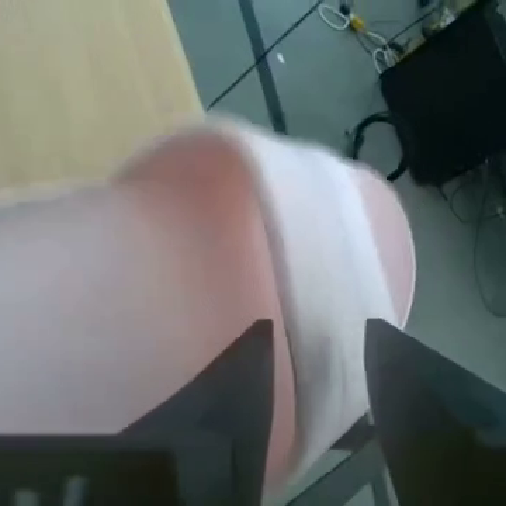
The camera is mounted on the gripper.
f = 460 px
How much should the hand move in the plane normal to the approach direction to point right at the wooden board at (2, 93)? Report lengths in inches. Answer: The gripper should go 7.3 in left and 2.0 in up.
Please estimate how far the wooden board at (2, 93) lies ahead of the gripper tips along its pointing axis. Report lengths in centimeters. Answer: Something like 20.3 cm.
